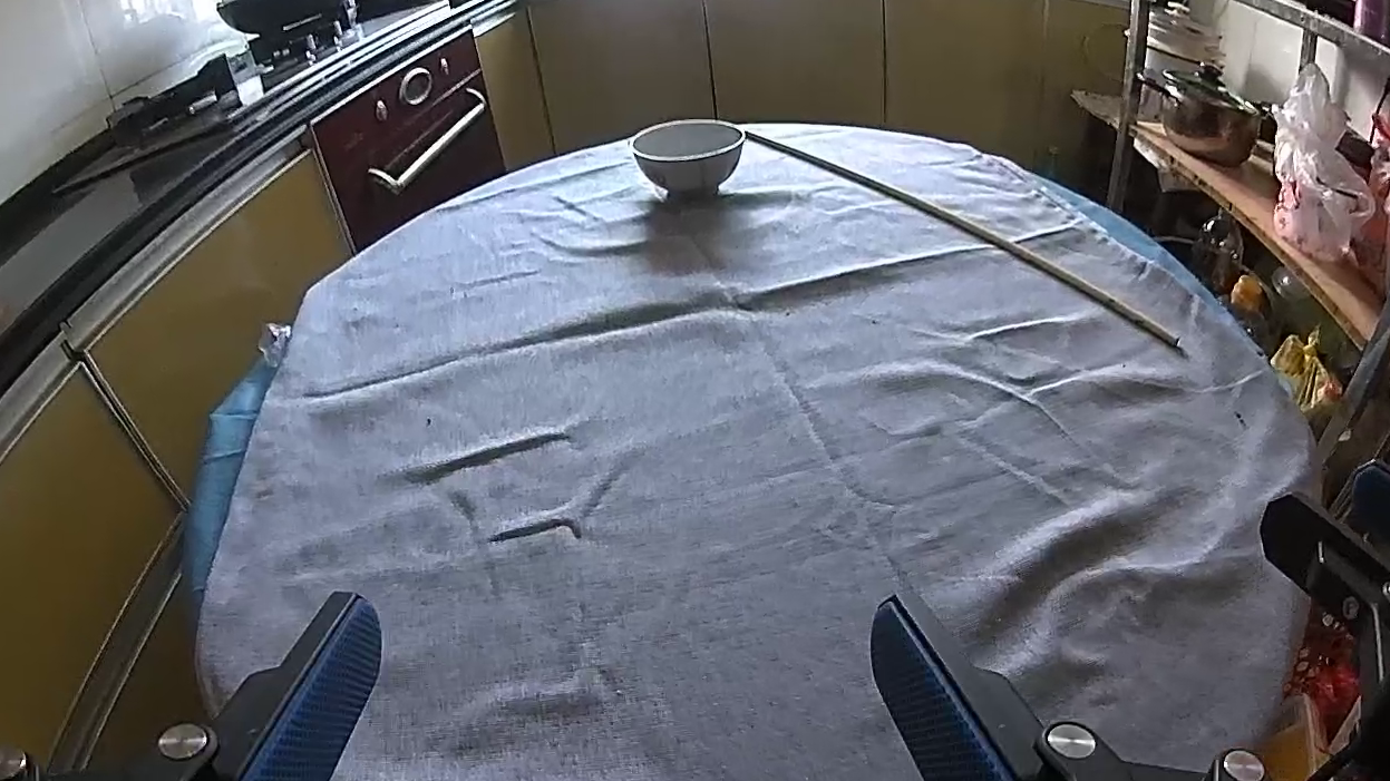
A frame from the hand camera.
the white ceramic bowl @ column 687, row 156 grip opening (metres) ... 0.101
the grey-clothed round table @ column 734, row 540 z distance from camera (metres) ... 0.351
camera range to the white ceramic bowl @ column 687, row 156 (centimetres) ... 61.1
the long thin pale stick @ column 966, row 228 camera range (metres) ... 0.553
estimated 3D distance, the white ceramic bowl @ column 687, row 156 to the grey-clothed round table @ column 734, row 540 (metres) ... 0.404
